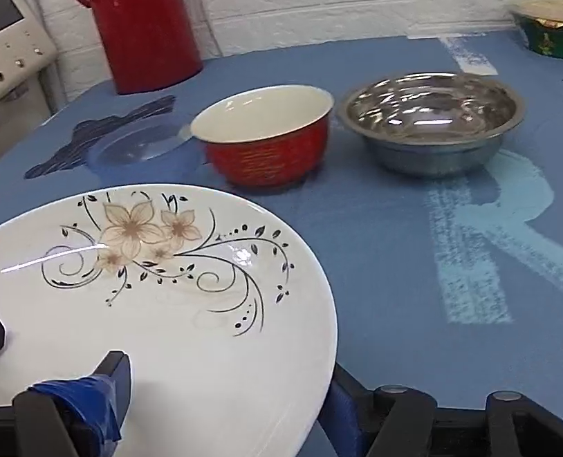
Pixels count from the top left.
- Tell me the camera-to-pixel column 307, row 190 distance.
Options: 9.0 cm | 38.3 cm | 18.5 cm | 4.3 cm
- 38.3 cm
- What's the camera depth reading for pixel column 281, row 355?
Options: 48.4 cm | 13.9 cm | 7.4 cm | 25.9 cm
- 13.9 cm
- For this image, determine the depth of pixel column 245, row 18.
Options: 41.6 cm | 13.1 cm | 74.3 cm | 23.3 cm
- 74.3 cm
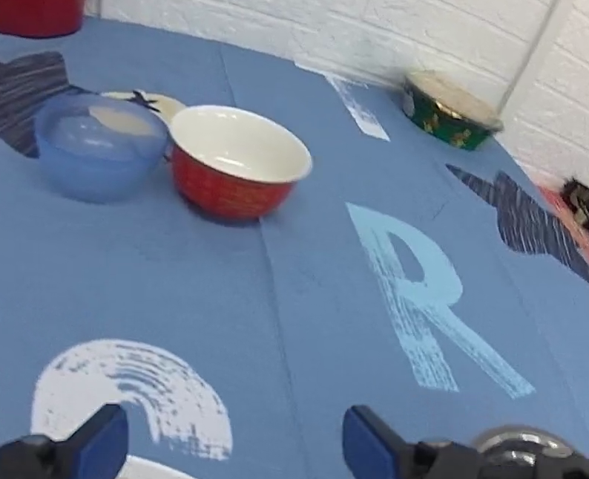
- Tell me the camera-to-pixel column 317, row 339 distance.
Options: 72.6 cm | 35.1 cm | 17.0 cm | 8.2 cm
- 35.1 cm
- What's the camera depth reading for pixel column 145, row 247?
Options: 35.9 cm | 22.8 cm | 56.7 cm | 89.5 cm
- 35.9 cm
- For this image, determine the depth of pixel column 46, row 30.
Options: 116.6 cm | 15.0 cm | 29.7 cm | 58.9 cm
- 58.9 cm
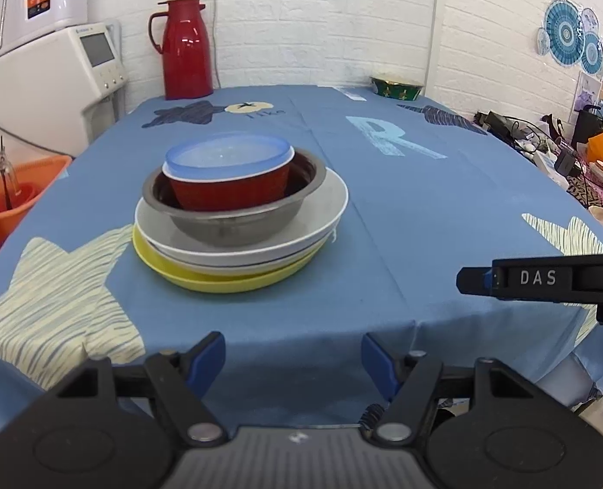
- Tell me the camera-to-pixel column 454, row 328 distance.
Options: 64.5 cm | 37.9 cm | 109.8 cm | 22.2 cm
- 22.2 cm
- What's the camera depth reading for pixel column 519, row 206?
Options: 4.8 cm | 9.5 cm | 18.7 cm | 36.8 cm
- 36.8 cm
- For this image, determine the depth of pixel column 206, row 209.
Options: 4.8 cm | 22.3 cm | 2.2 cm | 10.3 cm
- 22.3 cm
